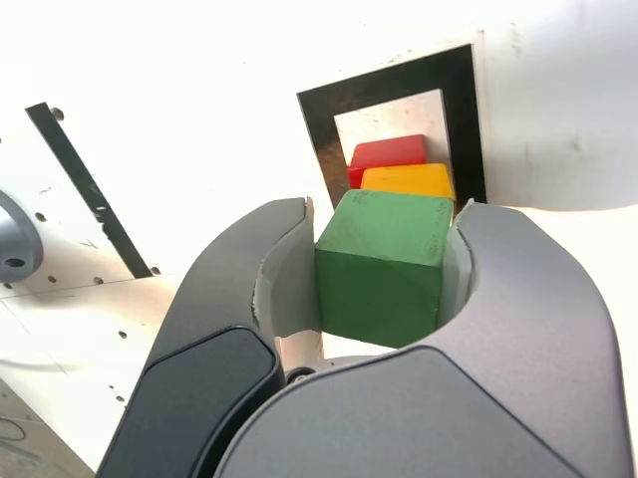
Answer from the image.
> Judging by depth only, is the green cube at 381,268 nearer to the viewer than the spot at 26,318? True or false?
true
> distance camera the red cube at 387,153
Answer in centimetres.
21.5 centimetres
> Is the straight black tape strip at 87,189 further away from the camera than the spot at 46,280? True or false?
false
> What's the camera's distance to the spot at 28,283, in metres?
0.370 metres
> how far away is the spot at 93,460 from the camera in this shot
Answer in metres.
0.556 metres
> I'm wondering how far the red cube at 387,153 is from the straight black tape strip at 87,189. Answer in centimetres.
23.0 centimetres
